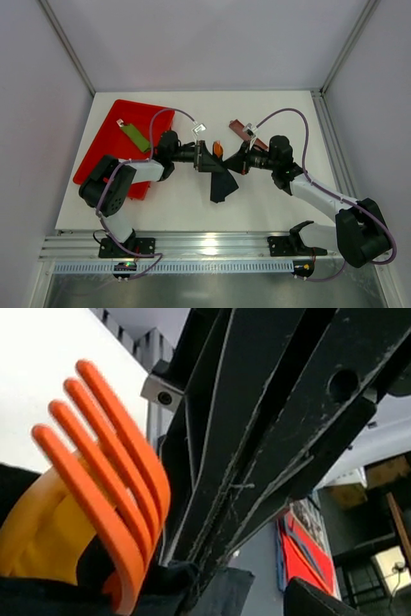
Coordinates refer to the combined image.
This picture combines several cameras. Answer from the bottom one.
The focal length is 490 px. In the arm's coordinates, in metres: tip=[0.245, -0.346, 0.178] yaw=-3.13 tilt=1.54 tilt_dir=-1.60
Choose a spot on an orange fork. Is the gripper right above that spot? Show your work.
Orange fork: at (109, 465)
Going straight down, the gripper lands at: (148, 588)
Offset right in the picture ≈ -0.061 m
Offset up in the picture ≈ -0.022 m, after correcting for the viewing angle (in raw pixels, the point is above the landing spot)
Picture right, in the arm's axes = (cos(yaw), sin(yaw)) = (cos(-3.13), sin(-3.13)) = (-1.000, -0.012)
Picture up, in the arm's axes = (-sin(yaw), cos(yaw)) = (0.012, -1.000)
Move = offset right × picture right + offset up × picture up = -0.061 × (-1.000, -0.012) + (-0.022) × (0.012, -1.000) = (0.061, 0.023) m
Target = tip + move = (0.245, -0.346) + (0.061, 0.023) = (0.306, -0.323) m
Length of the move = √(0.061² + 0.023²) = 0.065 m
Lined up (within 0.02 m)? 0.065 ≥ 0.02, so no
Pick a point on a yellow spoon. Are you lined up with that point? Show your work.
Yellow spoon: at (39, 540)
Going straight down, the gripper lands at: (148, 588)
Offset right in the picture ≈ -0.059 m
Offset up in the picture ≈ -0.027 m, after correcting for the viewing angle (in raw pixels, the point is above the landing spot)
Picture right, in the arm's axes = (cos(yaw), sin(yaw)) = (cos(-3.13), sin(-3.13)) = (-1.000, -0.012)
Picture up, in the arm's axes = (-sin(yaw), cos(yaw)) = (0.012, -1.000)
Move = offset right × picture right + offset up × picture up = -0.059 × (-1.000, -0.012) + (-0.027) × (0.012, -1.000) = (0.059, 0.028) m
Target = tip + move = (0.245, -0.346) + (0.059, 0.028) = (0.304, -0.318) m
Length of the move = √(0.059² + 0.028²) = 0.065 m
Lined up (within 0.02 m)? 0.065 ≥ 0.02, so no
